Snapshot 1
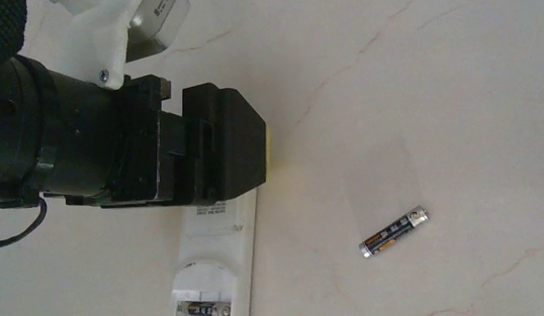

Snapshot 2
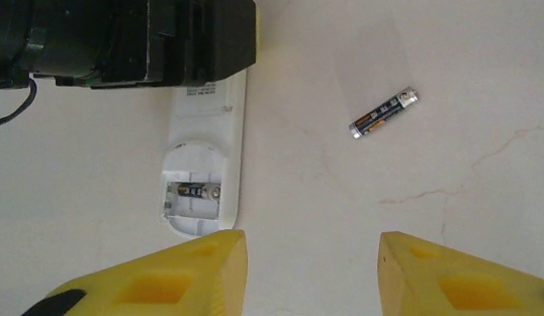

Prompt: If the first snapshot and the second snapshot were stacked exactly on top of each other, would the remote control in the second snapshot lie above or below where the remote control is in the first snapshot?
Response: above

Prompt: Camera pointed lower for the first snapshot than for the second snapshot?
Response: no

